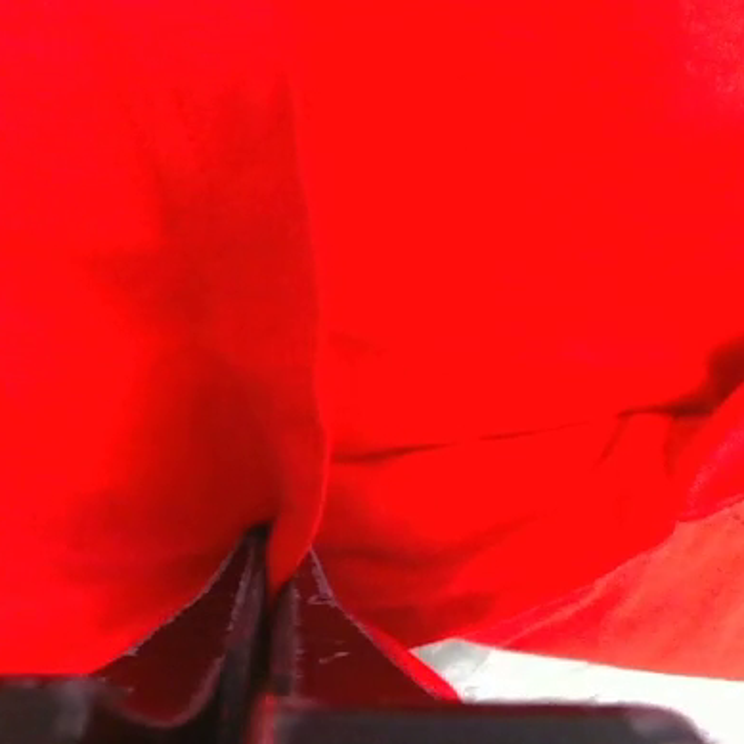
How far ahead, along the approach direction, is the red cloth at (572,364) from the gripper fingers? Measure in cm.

3.2 cm.

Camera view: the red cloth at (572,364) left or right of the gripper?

Right.

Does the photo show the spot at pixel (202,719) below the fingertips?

Yes.

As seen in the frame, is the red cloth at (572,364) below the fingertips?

No.

